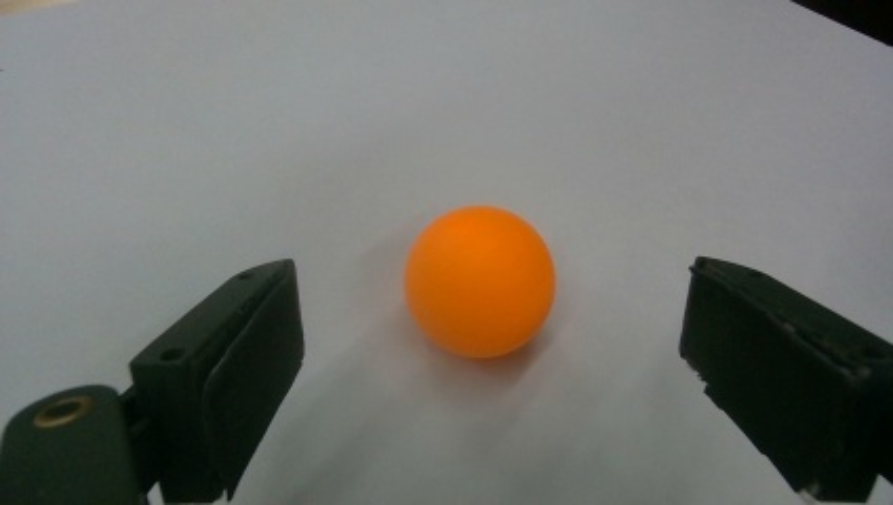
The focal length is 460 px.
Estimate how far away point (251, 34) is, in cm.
19.9
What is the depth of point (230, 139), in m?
0.162
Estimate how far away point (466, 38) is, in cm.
22.3
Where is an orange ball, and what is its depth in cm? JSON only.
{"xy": [481, 280], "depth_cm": 10.4}
